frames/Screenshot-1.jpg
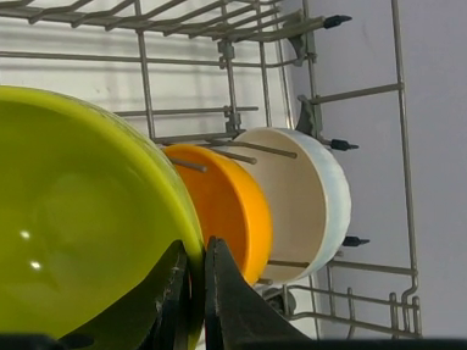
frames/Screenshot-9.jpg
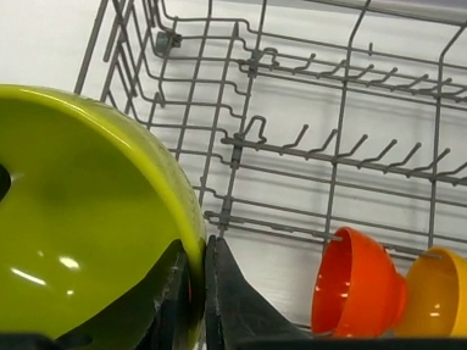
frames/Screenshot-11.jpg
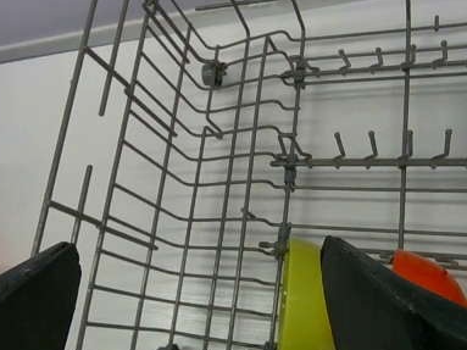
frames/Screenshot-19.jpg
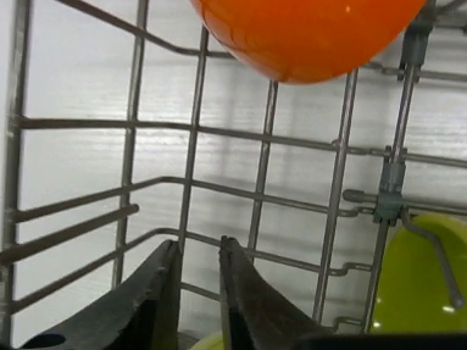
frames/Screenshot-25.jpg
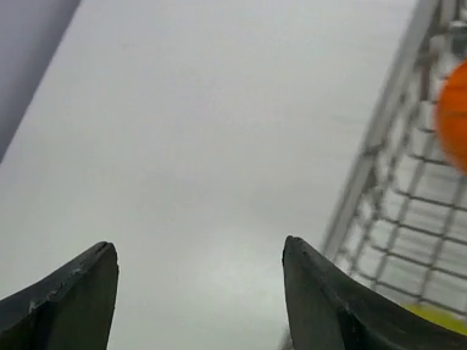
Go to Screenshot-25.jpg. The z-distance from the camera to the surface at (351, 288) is 101 millimetres.
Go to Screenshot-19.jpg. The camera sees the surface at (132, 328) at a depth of 88 millimetres.
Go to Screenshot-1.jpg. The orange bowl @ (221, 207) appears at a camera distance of 285 millimetres.
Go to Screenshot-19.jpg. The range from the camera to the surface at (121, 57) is 293 millimetres.
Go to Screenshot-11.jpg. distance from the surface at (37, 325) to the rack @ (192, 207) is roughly 416 millimetres
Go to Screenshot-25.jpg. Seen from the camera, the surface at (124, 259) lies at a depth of 576 millimetres.
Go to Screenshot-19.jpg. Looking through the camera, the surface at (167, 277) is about 125 millimetres away.
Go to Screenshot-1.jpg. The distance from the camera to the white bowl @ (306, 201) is 327 millimetres.
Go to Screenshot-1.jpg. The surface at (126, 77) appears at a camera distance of 384 millimetres.
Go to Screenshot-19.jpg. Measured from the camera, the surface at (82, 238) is 308 millimetres away.
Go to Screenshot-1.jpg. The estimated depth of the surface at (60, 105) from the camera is 126 millimetres.
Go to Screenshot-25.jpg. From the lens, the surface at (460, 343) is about 71 millimetres away.
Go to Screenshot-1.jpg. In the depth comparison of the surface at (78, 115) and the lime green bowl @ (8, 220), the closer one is the surface at (78, 115).
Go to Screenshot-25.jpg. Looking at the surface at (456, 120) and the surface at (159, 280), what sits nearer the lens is the surface at (456, 120).
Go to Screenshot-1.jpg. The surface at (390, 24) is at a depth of 478 millimetres.
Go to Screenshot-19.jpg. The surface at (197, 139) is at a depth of 275 millimetres.
